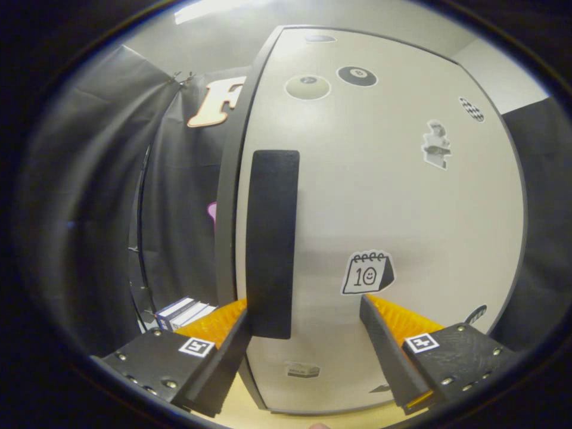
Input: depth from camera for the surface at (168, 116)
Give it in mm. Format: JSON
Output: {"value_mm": 580}
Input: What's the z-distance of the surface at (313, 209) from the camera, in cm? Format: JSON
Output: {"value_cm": 14}
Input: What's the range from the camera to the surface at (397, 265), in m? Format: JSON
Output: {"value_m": 0.13}
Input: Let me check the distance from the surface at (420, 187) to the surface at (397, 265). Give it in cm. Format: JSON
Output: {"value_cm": 8}
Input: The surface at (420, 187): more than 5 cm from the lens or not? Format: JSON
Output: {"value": true}
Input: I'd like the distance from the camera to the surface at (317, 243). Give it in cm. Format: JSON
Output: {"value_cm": 14}
